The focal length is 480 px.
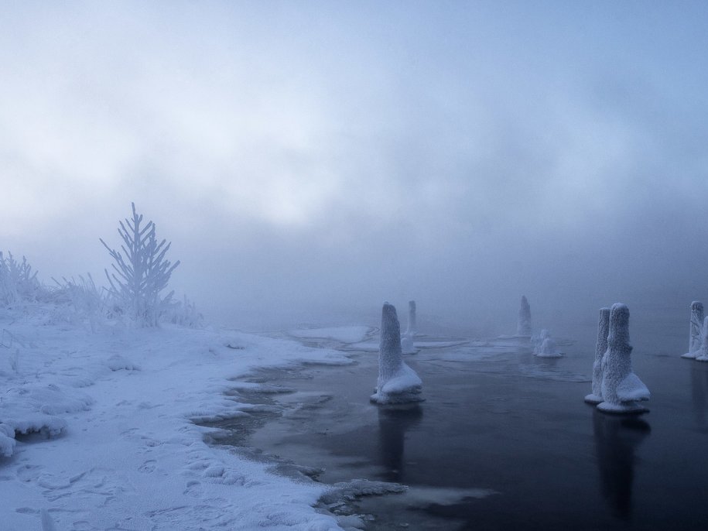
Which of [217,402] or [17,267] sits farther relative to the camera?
[17,267]

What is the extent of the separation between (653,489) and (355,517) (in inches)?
220

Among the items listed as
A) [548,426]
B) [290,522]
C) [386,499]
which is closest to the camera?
[290,522]

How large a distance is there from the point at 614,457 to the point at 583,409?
183 inches

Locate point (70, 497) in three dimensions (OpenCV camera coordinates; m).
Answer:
(-4.03, 3.30, 6.44)

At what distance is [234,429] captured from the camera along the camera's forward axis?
11275 mm

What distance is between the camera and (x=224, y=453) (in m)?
9.19

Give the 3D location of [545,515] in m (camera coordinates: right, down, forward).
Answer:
(2.85, 3.77, 7.43)

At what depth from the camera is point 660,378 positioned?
20.9m

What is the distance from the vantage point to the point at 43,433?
8956 mm

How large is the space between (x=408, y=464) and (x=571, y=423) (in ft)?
19.9

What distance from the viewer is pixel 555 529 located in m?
7.01

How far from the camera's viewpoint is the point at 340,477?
8.60 metres

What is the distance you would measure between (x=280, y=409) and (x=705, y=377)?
18.1 meters

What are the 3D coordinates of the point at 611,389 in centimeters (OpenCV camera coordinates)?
(751, 366, 1470)

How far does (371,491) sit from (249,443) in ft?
11.5

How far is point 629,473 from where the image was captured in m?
9.65

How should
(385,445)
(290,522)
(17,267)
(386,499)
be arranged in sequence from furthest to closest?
(17,267)
(385,445)
(386,499)
(290,522)

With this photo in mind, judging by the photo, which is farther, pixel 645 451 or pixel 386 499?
pixel 645 451

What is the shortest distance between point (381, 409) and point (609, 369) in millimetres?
6852

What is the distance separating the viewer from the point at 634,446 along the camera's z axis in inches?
450

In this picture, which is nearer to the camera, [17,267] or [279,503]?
[279,503]

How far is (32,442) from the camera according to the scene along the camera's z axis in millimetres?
8589
